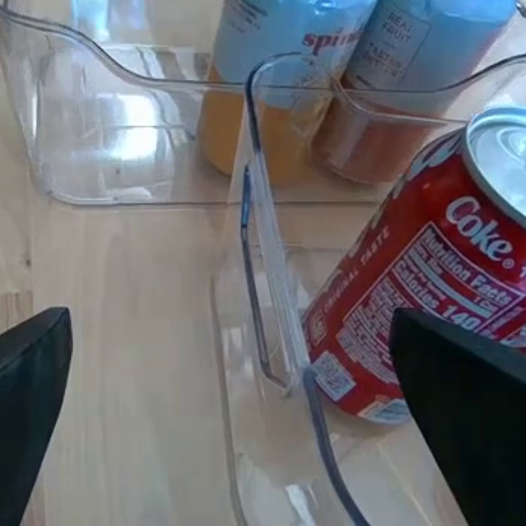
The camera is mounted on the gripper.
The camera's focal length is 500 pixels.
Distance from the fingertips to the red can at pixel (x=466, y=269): 8cm.
